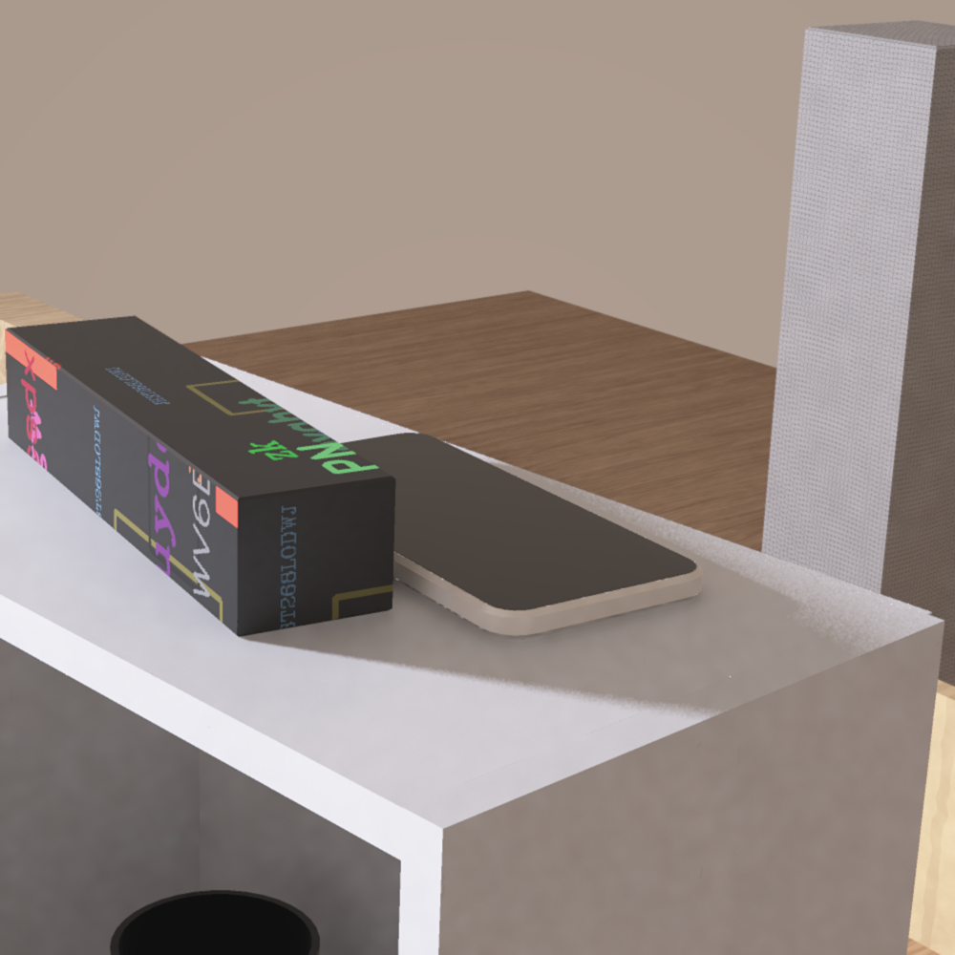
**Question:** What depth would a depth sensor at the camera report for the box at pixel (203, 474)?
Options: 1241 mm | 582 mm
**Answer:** 582 mm

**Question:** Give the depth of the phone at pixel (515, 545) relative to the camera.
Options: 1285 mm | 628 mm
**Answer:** 628 mm

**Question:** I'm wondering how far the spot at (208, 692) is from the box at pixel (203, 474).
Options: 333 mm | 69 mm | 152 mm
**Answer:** 69 mm

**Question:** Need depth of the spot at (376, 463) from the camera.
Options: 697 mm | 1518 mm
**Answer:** 697 mm

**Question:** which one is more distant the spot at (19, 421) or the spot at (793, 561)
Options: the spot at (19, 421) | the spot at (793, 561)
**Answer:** the spot at (793, 561)

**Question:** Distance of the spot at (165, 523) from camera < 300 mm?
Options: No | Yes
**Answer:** No

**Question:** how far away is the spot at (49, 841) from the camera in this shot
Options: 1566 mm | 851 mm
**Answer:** 851 mm

